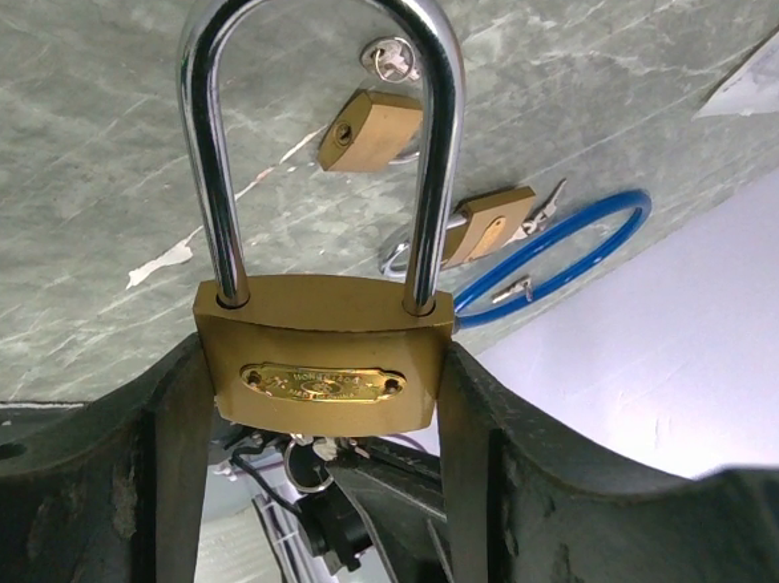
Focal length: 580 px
Which has the larger depth value, the small padlock at (375, 125) or the steel shackle at (402, 4)?
A: the steel shackle
B: the small padlock

B: the small padlock

What's the minimum gripper opening that fits around the small padlock at (375, 125)?
A: 4.2 inches
B: 2.5 inches
C: 1.4 inches
D: 7.2 inches

C: 1.4 inches

Find the distance between the brass padlock at (323, 349) and the camera.
A: 2.3 inches
B: 4.9 inches
C: 10.4 inches
D: 1.1 inches

B: 4.9 inches

what's the real distance the steel shackle at (402, 4) to the small padlock at (375, 125)
A: 16.5 inches
B: 5.6 inches
C: 9.6 inches

B: 5.6 inches

